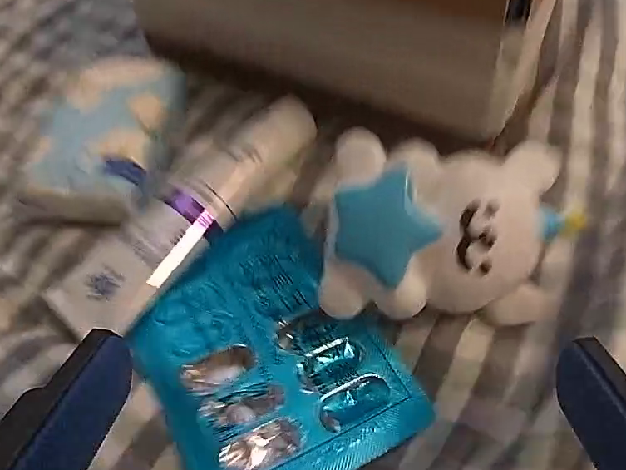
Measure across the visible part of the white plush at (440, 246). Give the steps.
True size: about 4.1 cm
Endpoints: (436, 308), (447, 157)
Apparent size = sqrt((447 - 436)^2 + (308 - 157)^2) = 151 px
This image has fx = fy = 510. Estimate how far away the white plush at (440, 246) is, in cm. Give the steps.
Distance = focal length * true size / apparent size = 510 * 4.1 / 151 = 13.8 cm
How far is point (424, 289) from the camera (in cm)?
13.1
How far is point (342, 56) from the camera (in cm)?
18.5
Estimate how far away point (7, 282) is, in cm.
16.1
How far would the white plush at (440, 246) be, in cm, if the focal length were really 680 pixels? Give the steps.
Distance = focal length * true size / apparent size = 680 * 4.1 / 151 = 18.5 cm
